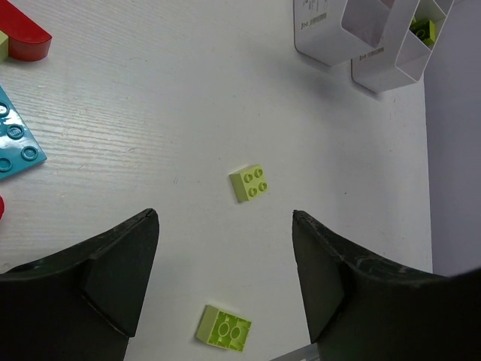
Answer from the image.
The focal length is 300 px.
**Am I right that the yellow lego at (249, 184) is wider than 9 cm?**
Nope

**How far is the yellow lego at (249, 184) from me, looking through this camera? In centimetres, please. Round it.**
About 32 cm

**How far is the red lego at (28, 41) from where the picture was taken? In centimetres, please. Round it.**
About 19 cm

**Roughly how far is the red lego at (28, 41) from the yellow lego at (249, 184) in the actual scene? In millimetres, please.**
About 219 mm

